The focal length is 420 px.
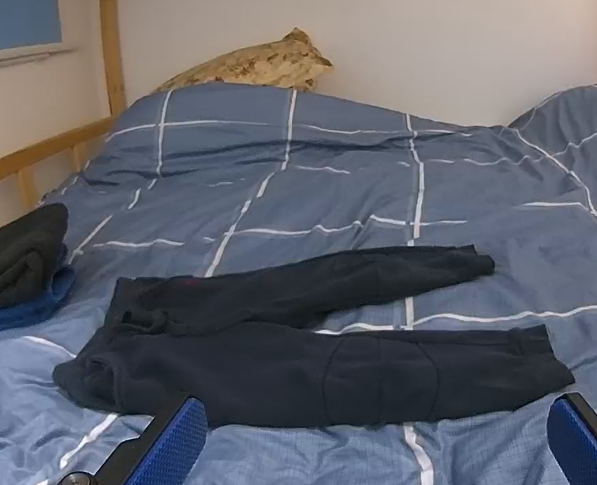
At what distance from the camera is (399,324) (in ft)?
1.42

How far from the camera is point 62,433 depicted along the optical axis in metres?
0.31

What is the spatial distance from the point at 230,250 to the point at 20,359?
1.173 ft

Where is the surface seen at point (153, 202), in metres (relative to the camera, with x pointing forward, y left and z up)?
(0.875, 0.316, 0.088)

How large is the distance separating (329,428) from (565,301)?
0.985 feet

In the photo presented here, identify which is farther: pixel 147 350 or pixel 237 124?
pixel 237 124

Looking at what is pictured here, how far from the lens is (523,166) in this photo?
81.5cm

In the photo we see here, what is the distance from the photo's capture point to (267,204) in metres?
0.76

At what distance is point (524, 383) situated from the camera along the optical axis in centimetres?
28.8

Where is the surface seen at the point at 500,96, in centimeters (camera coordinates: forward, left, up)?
(122.4, -64.9, 50.2)

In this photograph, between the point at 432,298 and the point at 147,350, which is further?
the point at 432,298

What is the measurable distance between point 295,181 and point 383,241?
0.29 m

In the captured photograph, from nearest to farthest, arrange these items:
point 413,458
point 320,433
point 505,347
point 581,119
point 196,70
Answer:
point 413,458, point 320,433, point 505,347, point 581,119, point 196,70

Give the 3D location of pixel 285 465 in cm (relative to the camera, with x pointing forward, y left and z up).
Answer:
(28.0, 1.5, -16.3)

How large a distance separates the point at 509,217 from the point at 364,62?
0.90m

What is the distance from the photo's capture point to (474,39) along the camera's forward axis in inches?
46.69

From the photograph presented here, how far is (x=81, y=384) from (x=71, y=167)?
1.20 meters

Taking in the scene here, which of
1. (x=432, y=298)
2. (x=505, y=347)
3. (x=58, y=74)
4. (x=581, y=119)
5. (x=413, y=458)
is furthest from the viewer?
(x=58, y=74)

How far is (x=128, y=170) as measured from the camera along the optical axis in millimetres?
1062

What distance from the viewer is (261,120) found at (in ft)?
3.43

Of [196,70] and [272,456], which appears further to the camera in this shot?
[196,70]

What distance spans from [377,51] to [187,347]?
1.20 m

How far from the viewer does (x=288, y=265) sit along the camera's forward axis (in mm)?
583
